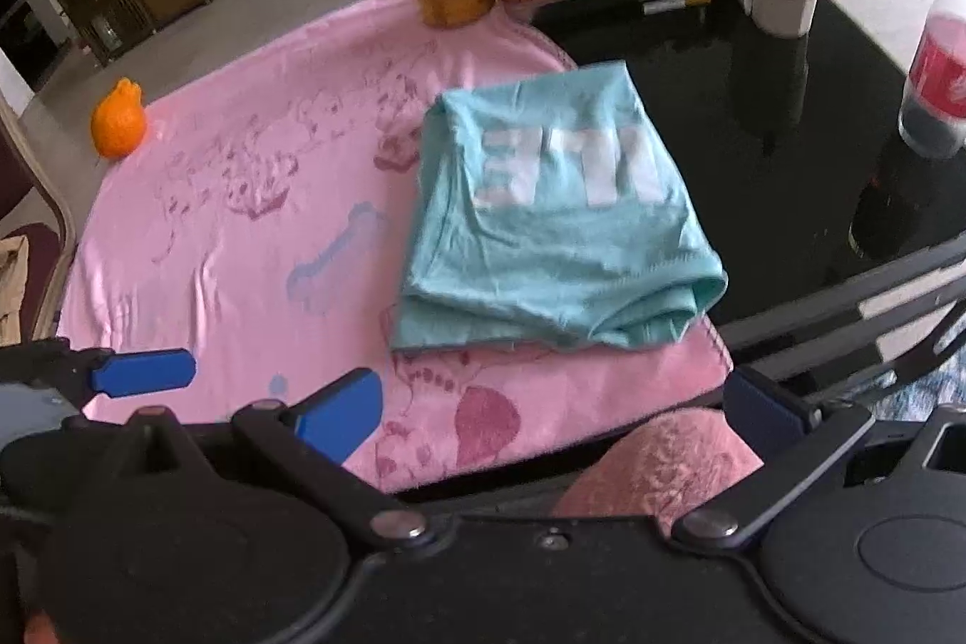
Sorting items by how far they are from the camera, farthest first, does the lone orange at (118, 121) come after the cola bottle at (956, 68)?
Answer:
no
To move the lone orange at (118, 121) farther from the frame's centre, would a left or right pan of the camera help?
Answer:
right
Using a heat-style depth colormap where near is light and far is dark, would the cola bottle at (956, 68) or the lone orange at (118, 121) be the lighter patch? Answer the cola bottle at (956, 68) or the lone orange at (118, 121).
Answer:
the cola bottle
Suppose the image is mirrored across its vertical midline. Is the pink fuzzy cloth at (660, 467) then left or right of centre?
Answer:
left
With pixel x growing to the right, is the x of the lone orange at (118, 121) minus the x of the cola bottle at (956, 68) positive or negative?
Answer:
negative
